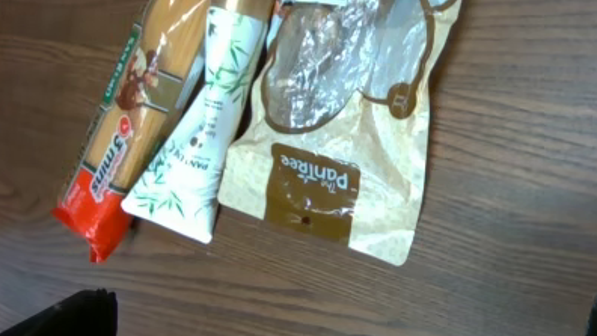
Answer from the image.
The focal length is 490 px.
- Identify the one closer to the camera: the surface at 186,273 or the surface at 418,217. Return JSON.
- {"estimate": "surface at 418,217"}
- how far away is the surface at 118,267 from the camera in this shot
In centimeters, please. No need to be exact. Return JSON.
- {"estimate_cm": 48}
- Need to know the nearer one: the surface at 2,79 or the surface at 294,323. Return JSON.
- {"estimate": "surface at 294,323"}
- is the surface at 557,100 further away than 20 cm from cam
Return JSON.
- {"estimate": true}
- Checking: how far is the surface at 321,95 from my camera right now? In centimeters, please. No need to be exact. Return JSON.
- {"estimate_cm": 34}
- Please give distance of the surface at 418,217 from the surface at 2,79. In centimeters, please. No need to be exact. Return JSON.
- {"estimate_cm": 50}
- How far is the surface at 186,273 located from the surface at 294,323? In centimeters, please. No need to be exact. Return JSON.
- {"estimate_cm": 11}
